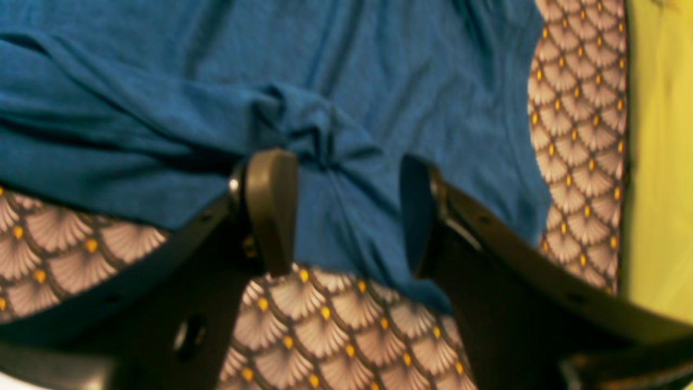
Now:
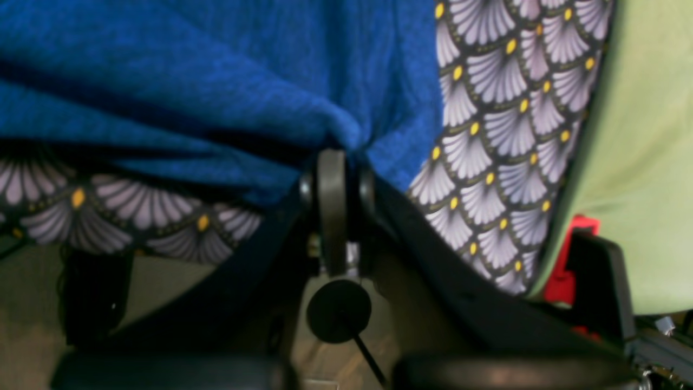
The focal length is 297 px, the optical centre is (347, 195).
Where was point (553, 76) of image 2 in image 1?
hidden
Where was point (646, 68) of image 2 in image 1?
[656, 278]
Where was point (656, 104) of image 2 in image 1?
[673, 299]
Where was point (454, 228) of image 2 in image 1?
out of view
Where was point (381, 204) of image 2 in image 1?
on the gripper
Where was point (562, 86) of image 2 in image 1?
hidden
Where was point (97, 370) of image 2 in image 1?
on the gripper
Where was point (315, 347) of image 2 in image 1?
out of view
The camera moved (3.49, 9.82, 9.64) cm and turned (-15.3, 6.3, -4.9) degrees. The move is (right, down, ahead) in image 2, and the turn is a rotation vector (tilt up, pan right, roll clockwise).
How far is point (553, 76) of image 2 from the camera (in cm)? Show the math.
In image 1: hidden, so can't triangulate
Depth by eye ~ 15.8 cm
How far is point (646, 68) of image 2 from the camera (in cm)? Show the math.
In image 1: (656, 278)
Lens distortion: small
With the camera's turn undone = (656, 278) rotated by (15.3, -6.3, 4.9) degrees = (580, 214)
Shift in y = 214 - 68 = 146 px
Pixels from centre = 214 - 195 = 19 px
Depth = (focal length * move down - pixels from centre * move ahead) / shift = (297 * 9.82 - 19 * 9.64) / 146 = (2916.54 - 183.16) / 146 = 2733.38 / 146 = 18.7 cm
